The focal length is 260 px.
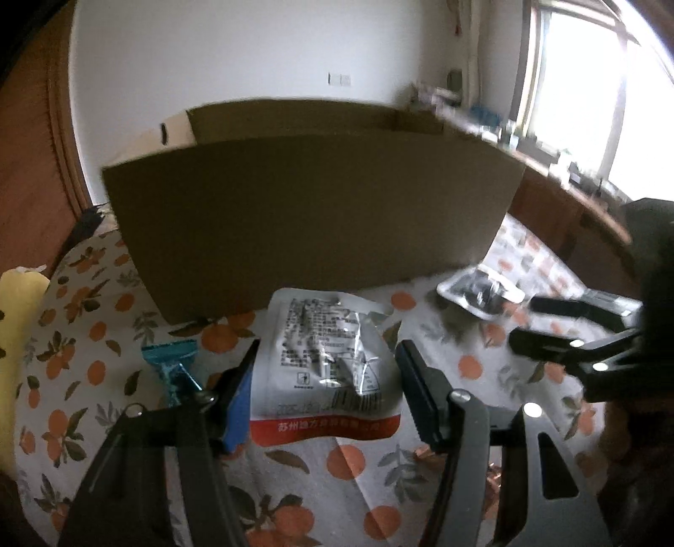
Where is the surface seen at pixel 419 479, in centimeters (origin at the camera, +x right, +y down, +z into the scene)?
(4.7, 11.1, 10.6)

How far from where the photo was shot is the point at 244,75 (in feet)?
4.019

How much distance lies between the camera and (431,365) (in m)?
0.163

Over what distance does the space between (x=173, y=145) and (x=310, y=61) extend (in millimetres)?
1779

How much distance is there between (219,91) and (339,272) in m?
1.791

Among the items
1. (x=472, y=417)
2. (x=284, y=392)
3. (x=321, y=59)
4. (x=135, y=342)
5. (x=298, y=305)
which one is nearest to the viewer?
(x=472, y=417)

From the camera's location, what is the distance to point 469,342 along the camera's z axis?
17.8 cm

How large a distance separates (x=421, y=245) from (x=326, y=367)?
5.30 inches

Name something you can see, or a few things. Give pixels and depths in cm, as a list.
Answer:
- cardboard box (312, 215): 14.1 cm
- silver pouch (324, 358): 10.1 cm
- teal packet (173, 366): 11.9 cm

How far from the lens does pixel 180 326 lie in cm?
16.5

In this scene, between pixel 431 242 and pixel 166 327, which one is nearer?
pixel 166 327

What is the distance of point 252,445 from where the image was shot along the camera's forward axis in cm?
11.5

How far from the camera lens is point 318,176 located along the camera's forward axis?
0.407ft

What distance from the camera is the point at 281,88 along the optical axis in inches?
54.67

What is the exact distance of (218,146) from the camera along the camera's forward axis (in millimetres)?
95

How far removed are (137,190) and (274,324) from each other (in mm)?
95

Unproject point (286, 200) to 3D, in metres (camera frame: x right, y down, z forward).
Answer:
(-0.025, -0.041, 0.128)

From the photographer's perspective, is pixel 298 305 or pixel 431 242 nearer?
pixel 298 305
